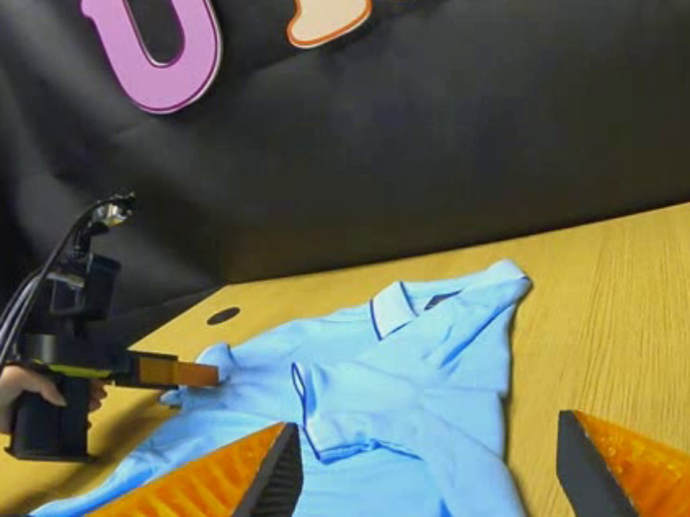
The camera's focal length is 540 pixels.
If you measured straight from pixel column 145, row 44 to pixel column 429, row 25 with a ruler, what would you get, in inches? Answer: It comes to 17.4 inches.
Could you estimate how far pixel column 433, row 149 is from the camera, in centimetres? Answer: 61.3 centimetres from the camera.
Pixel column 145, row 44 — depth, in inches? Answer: 27.5 inches.
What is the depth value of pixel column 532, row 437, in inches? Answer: Depth: 11.3 inches.
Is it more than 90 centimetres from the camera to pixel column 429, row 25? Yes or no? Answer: no
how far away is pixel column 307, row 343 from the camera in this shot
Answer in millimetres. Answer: It's 545 millimetres away.
